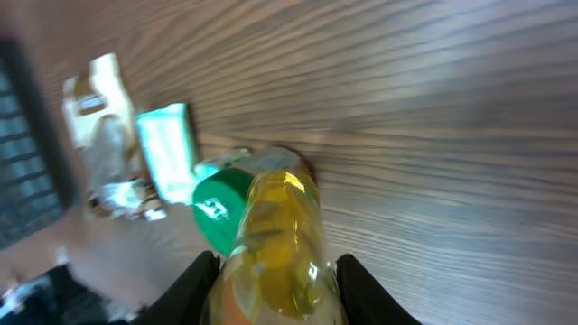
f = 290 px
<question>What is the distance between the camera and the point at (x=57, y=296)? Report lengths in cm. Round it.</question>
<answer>285 cm</answer>
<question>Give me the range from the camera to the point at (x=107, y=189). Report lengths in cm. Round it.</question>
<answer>41 cm</answer>
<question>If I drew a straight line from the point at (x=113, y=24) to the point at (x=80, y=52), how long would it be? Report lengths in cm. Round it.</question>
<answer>10 cm</answer>
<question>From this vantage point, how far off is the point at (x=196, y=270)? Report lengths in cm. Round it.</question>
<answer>8 cm</answer>
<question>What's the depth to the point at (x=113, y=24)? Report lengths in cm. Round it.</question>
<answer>35 cm</answer>
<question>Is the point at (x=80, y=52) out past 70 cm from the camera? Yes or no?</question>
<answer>no</answer>
